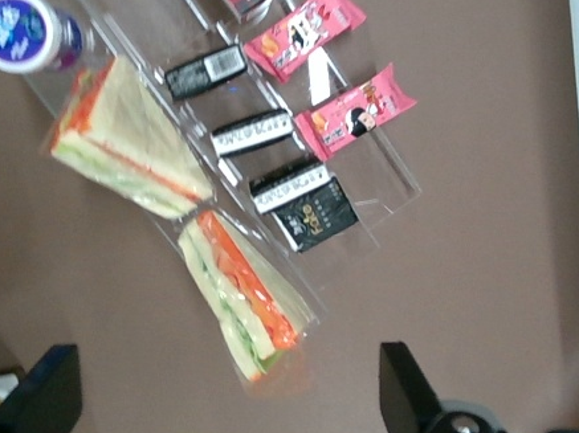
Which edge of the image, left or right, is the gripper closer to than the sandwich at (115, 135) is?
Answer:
right
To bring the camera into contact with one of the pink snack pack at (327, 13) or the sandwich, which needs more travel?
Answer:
the pink snack pack
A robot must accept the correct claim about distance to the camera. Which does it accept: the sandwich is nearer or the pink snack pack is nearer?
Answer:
the sandwich is nearer
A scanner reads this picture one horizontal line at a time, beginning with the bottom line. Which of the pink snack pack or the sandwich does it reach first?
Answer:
the sandwich
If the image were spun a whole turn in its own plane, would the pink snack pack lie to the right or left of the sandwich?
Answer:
right
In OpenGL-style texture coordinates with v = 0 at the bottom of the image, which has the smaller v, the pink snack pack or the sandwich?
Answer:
the sandwich
